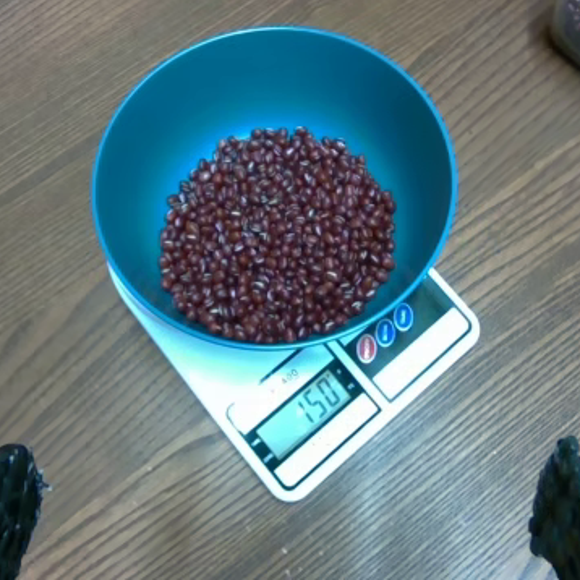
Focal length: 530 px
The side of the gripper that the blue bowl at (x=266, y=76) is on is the left.
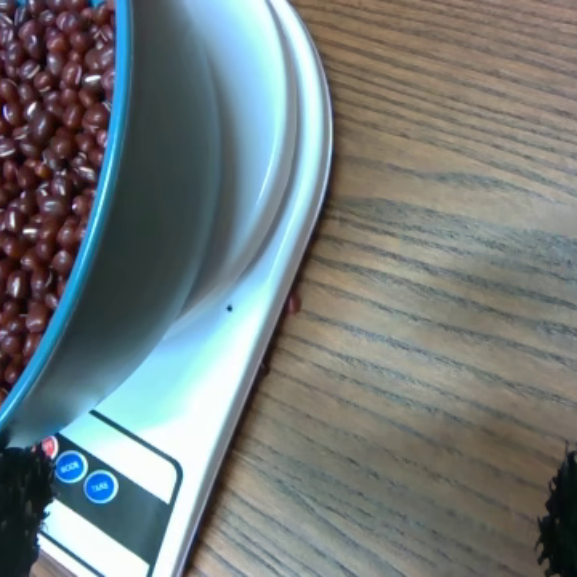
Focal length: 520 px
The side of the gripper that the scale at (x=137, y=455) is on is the left.
